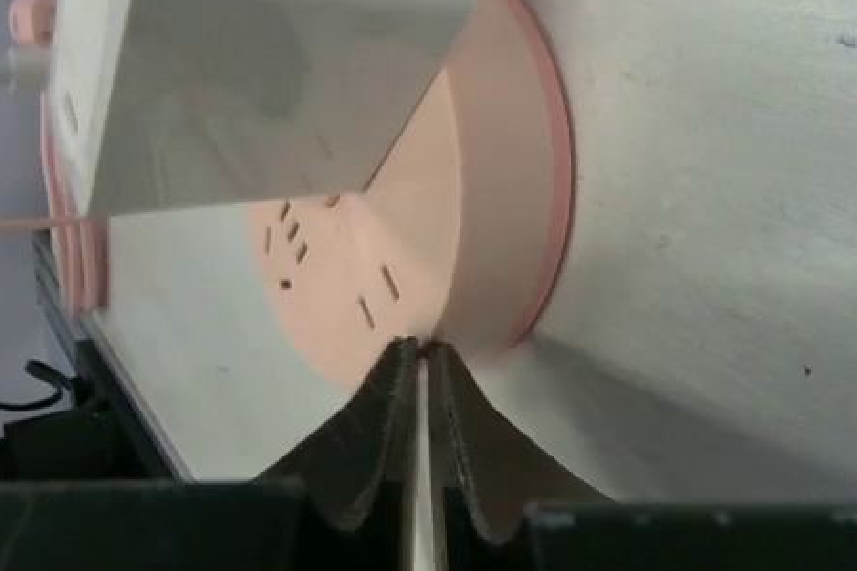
Q1. If a laser dot intended for the socket seen at (464, 239) fell on the white adapter seen at (245, 29), would the dot be off to the left or right of where it should be?
A1. left

Q2. If the white adapter seen at (245, 29) drifted to the left in the image and the socket seen at (464, 239) didn't move, would the two get closer horizontally?
A2. no

